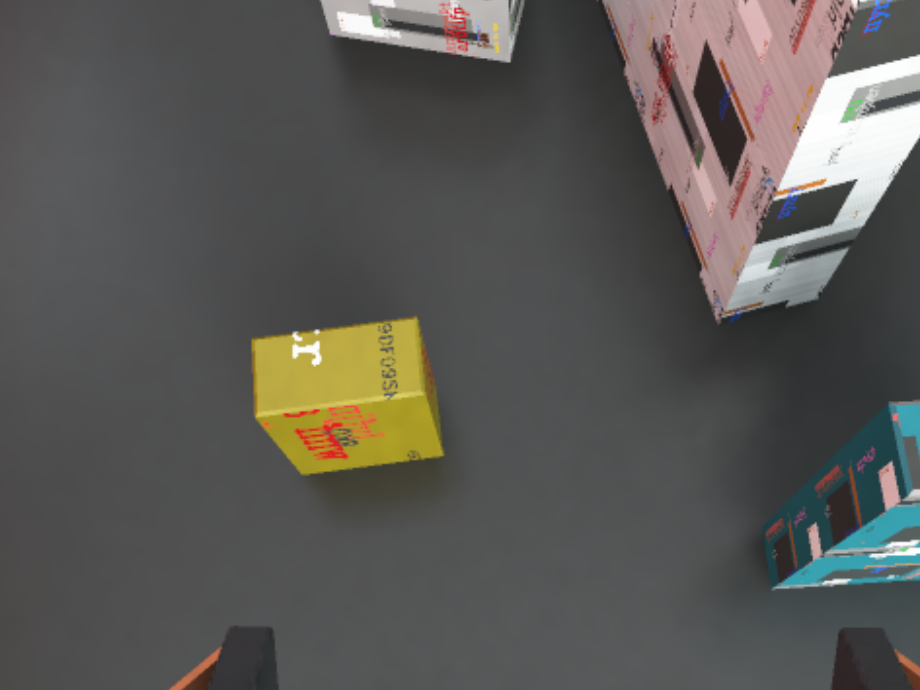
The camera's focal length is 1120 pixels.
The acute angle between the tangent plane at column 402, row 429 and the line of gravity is 0 deg.
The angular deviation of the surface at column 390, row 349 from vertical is 90 deg.
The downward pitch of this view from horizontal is 70 deg.
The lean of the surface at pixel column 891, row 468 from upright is 1 deg.
